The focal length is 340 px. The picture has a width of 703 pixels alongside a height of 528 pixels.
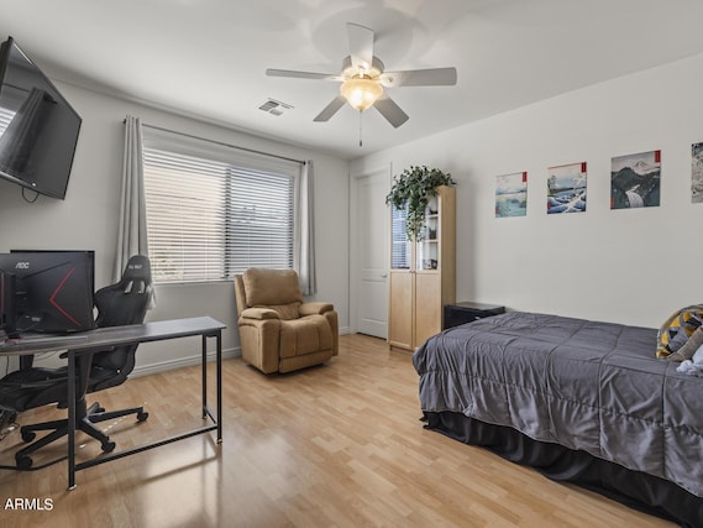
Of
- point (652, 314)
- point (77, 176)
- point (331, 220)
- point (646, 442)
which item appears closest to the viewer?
point (646, 442)

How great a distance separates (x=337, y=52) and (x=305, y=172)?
7.63 ft

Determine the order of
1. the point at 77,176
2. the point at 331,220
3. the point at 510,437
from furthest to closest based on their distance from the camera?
the point at 331,220 > the point at 77,176 > the point at 510,437

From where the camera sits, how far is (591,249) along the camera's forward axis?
312 centimetres

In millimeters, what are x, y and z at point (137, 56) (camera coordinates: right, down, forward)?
(-1673, -1632, 2751)

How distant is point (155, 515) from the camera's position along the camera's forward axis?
65.0 inches

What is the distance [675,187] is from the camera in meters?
2.67

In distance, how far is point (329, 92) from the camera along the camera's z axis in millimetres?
3237

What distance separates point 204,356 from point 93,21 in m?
2.40

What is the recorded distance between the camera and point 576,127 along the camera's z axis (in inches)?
126

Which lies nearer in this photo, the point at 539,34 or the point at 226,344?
the point at 539,34

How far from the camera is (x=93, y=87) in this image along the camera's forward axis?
128 inches

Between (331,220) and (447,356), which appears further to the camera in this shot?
(331,220)

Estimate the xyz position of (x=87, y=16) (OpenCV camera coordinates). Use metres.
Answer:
(-1.73, -1.62, 2.31)

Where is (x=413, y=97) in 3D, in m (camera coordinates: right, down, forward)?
(0.61, -1.63, 3.34)

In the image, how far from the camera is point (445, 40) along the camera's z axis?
2.44 metres

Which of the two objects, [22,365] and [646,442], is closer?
[646,442]

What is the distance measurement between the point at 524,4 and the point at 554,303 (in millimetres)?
2561

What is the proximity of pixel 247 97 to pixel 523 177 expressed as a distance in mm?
2940

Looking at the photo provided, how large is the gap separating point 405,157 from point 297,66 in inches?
89.5

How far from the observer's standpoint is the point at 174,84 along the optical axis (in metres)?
3.20

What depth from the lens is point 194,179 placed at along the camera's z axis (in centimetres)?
400

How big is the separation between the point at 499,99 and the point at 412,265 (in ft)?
6.72
